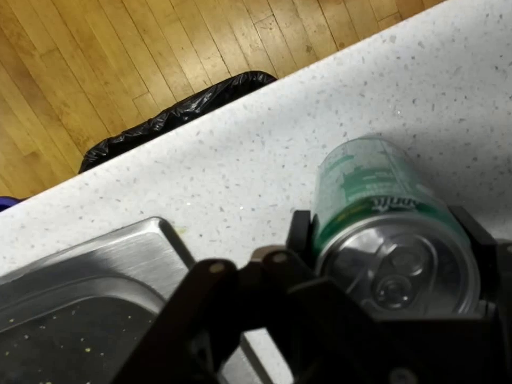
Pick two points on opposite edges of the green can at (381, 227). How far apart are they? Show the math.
True size ≈ 4.9 cm
Endpoints: (313, 227), (462, 227)
Apparent size = 462 - 313 = 149 px
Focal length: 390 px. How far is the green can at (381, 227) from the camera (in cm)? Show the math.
Distance from the camera = focal length · true size / apparent size = 390 · 4.9 / 149 = 12.8 cm
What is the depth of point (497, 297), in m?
0.10
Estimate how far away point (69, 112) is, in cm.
114.8
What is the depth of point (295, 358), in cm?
10.8
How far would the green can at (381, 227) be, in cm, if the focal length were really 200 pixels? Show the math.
Distance from the camera = focal length · true size / apparent size = 200 · 4.9 / 149 = 6.6 cm
